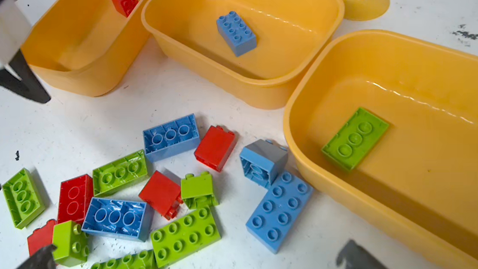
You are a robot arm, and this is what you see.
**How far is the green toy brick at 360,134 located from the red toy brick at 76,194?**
30.7 centimeters

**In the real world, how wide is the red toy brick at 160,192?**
4.2 centimeters

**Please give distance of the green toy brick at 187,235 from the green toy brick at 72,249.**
11.1 centimeters

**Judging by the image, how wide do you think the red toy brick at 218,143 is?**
3.5 centimeters

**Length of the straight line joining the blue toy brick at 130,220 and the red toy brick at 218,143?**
11.7 centimeters

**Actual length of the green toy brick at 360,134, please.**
6.3 centimeters

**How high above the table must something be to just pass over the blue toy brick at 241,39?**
2.8 centimeters

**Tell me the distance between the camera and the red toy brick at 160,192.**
30.3 centimeters

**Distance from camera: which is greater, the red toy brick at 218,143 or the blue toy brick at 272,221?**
the red toy brick

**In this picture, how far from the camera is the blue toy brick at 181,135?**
32.9 centimeters

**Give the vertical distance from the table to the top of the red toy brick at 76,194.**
2.2 centimeters

